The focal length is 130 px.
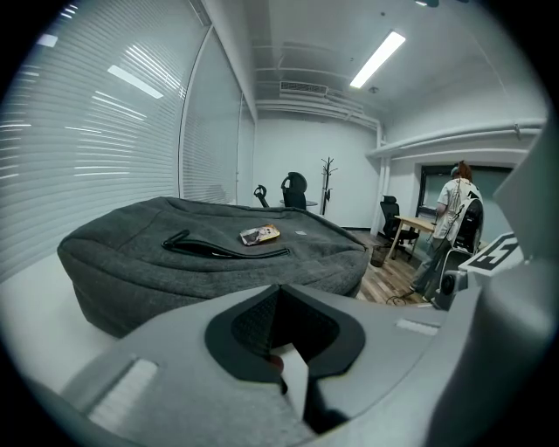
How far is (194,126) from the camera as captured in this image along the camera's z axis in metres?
0.67

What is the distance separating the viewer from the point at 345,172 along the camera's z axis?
2.82 metres

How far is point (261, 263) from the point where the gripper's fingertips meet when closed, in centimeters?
5.7

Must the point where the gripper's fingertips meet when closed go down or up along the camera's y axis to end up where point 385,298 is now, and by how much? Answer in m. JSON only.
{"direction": "down", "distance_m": 0.778}

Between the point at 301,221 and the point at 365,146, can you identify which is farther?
the point at 365,146

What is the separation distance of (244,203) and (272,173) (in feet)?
3.60

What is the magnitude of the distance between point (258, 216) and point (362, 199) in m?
3.48

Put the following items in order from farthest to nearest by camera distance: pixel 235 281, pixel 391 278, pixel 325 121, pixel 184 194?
pixel 325 121
pixel 391 278
pixel 184 194
pixel 235 281

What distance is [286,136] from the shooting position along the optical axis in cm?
258.9

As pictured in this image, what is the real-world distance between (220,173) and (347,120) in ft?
10.65

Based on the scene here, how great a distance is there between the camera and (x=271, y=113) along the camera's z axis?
243.9 centimetres

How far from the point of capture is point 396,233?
6.521 ft

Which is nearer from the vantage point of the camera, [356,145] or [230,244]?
[230,244]

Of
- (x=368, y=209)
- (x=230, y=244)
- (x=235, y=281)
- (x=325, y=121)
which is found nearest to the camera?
(x=235, y=281)

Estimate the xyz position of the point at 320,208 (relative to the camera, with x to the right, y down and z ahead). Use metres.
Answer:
(1.012, -0.340, 3.021)

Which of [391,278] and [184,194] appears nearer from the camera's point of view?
[184,194]

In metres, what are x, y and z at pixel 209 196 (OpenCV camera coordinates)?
(-0.571, -0.214, 1.015)

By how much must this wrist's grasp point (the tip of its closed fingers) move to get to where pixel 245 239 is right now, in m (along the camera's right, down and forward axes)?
(-0.065, -0.023, 0.118)

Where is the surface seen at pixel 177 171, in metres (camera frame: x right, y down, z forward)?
(-0.565, -0.289, 0.613)

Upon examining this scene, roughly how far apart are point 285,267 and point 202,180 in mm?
1004

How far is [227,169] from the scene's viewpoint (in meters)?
1.35

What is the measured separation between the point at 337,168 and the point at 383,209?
1355 mm

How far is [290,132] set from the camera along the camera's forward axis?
2.57 m

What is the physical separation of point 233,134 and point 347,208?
2.88 m

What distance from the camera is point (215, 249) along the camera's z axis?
155mm

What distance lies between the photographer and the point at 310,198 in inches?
116.52

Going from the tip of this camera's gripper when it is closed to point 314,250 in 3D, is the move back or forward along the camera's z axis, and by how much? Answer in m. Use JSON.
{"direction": "forward", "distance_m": 0.092}
